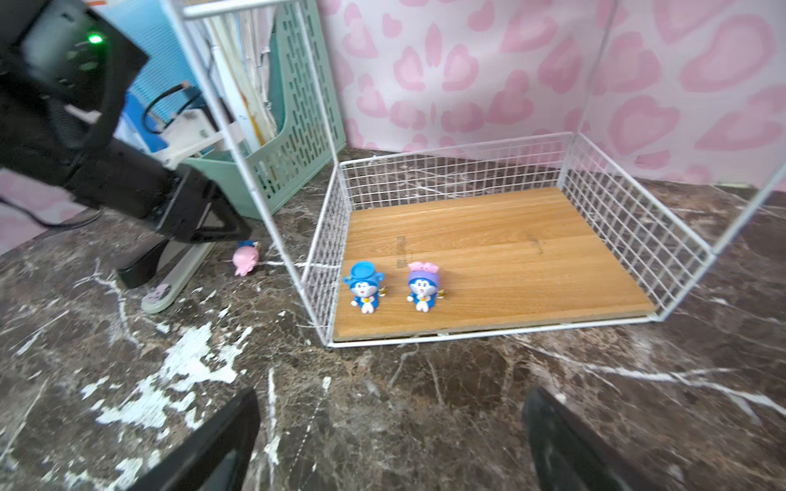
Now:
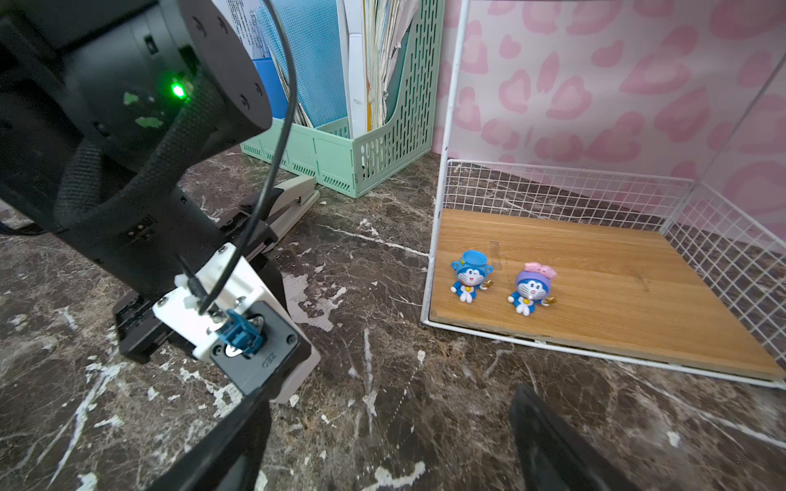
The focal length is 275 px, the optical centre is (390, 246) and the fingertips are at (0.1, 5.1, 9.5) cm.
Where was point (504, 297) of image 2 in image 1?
[406, 297]
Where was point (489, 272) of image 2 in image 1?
[381, 280]
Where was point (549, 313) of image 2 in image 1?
[449, 302]
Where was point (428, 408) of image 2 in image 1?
[330, 440]
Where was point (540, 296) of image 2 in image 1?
[430, 291]
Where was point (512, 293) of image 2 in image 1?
[410, 292]
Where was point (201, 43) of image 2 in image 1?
out of view
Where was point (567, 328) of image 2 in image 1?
[464, 314]
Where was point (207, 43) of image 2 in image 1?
out of view
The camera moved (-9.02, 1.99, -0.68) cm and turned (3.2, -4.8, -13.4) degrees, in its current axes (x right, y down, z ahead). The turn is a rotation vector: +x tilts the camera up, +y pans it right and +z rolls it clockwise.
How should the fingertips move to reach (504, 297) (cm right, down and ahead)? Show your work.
Same point in image 1: (406, 297)
Lens distortion: small
Corrected for the turn = (406, 297) rotated by (-3.2, 4.8, 13.4) degrees = (415, 318)
Shift in x = 415 - 504 = -89 px
Pixels from centre = 415 - 390 = 25 px
Depth = (focal length * move right - pixels from centre * move ahead) / shift = (275 * (-9.02) - 25 * (-0.68)) / (-89) = (-2480.5 - (-17)) / (-89) = -2463.5 / (-89) = 27.7 cm
Right of the camera ~ 11.5 cm
Down from the camera ~ 4.8 cm
Offset = (right, down, depth) - fingertips = (11.5, 4.8, 27.7) - (0.1, 5.1, 9.5) = (11.4, -0.3, 18.2) cm
Between the fingers? no
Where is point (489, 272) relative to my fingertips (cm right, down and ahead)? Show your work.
Same point in image 1: (381, 280)
Lens distortion: small
Corrected for the turn = (381, 280) rotated by (-3.2, 4.8, 13.4) degrees = (394, 295)
Shift in x = 394 - 489 = -95 px
Pixels from centre = 394 - 390 = 4 px
Depth = (focal length * move right - pixels from centre * move ahead) / shift = (275 * (-9.02) - 4 * (-0.68)) / (-95) = (-2480.5 - (-2.72)) / (-95) = -2477.78 / (-95) = 26.1 cm
Right of the camera ~ 9.4 cm
Down from the camera ~ 2.3 cm
Offset = (right, down, depth) - fingertips = (9.4, 2.3, 26.1) - (0.1, 5.1, 9.5) = (9.3, -2.8, 16.6) cm
Between the fingers? no
